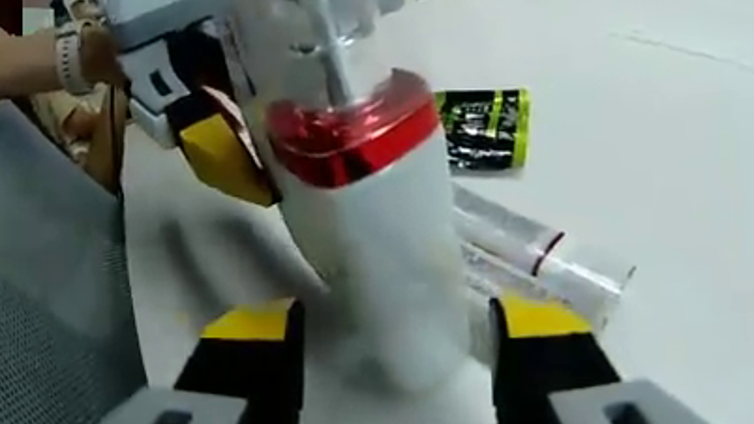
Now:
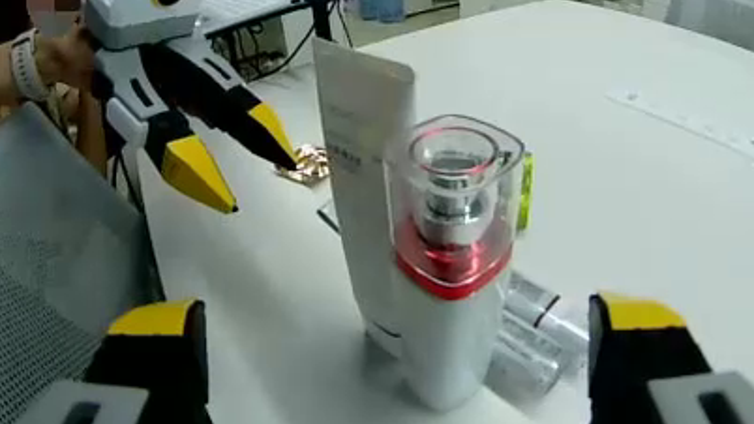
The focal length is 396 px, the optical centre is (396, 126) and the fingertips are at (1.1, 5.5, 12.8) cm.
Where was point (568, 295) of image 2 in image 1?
[573, 233]
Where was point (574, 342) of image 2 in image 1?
[588, 291]
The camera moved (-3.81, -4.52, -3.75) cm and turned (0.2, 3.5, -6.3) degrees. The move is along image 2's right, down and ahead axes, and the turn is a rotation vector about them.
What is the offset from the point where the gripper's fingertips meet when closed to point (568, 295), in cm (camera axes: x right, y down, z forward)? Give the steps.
Same point in image 1: (573, 233)
Lens distortion: too large to triangulate
Depth ≈ 24.1 cm
Right of the camera ≈ 12.1 cm
Down from the camera ≈ 11.9 cm
From the fingertips = (right, down, depth) − fingertips = (12.1, 11.9, 24.1) − (1.1, 5.5, 12.8) = (11.0, 6.4, 11.3) cm
Would closing now pinch that exact spot? no
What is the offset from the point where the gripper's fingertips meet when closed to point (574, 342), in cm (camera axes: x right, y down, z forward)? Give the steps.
Same point in image 1: (588, 291)
Lens distortion: too large to triangulate
Depth ≈ 18.7 cm
Right of the camera ≈ 10.3 cm
Down from the camera ≈ 12.5 cm
From the fingertips = (right, down, depth) − fingertips = (10.3, 12.5, 18.7) − (1.1, 5.5, 12.8) = (9.2, 7.0, 5.9) cm
Would closing now pinch that exact spot? no
